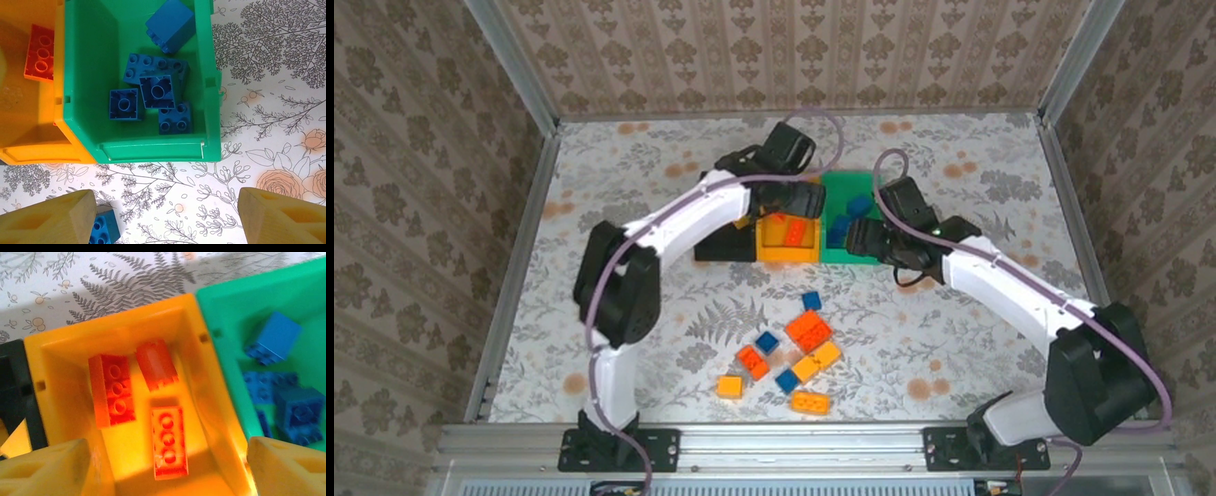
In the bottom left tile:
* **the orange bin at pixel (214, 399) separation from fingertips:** 0.056 metres
